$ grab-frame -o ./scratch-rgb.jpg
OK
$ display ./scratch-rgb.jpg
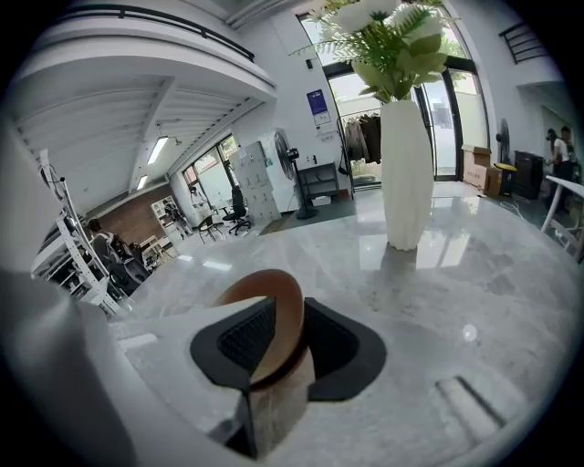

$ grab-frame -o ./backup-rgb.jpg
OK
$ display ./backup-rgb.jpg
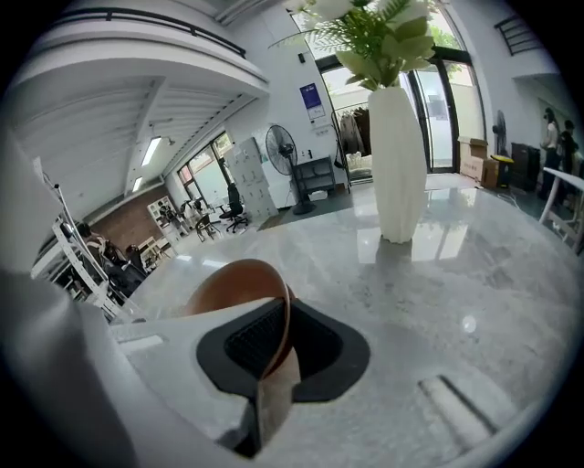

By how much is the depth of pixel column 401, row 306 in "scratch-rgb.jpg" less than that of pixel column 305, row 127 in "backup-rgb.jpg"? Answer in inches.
84.4 in
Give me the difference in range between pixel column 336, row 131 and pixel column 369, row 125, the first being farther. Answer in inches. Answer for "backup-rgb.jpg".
about 16.1 in
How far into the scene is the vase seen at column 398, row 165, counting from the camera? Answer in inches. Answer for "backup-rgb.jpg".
about 5.4 in
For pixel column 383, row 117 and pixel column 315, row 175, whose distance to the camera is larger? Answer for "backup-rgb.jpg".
pixel column 315, row 175
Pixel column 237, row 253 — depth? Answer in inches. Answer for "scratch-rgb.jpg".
about 13.8 in
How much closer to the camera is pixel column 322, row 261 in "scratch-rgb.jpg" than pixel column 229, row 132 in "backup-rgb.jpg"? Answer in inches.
99.7 in
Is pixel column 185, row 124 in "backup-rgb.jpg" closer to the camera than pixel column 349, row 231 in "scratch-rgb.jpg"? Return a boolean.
false
